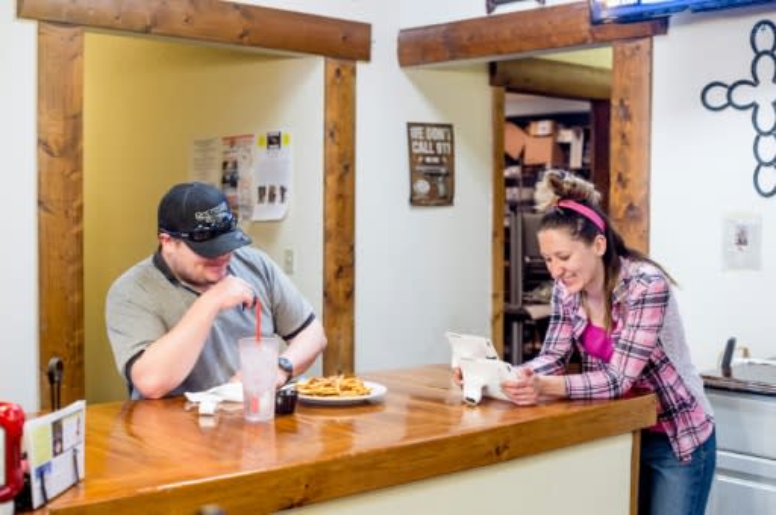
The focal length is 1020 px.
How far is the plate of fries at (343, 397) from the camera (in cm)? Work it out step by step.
Edge pixels: (298, 390), (387, 390)
Physical size ~ 20.5 cm
Size in pixels = 387 - 298 = 89 px
Distance = focal length * physical size / size in pixels = 1020 * 20.5 / 89 = 234.9 cm
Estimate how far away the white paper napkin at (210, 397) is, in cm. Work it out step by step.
Edge pixels: (186, 407), (243, 393)
Physical size ~ 13.1 cm
Size in pixels = sqrt((243 - 186)**2 + (407 - 393)**2) = 59 px
Distance = focal length * physical size / size in pixels = 1020 * 13.1 / 59 = 226.5 cm
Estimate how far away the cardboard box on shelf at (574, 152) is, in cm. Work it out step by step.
Edge pixels: (570, 127), (570, 169)
Physical size ~ 34.1 cm
Size in pixels = 169 - 127 = 42 px
Distance = focal length * physical size / size in pixels = 1020 * 34.1 / 42 = 828.1 cm
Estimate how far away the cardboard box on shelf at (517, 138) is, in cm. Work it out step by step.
Edge pixels: (515, 124), (514, 159)
Physical size ~ 29.8 cm
Size in pixels = sqrt((515 - 514)**2 + (159 - 124)**2) = 35 px
Distance = focal length * physical size / size in pixels = 1020 * 29.8 / 35 = 868.5 cm
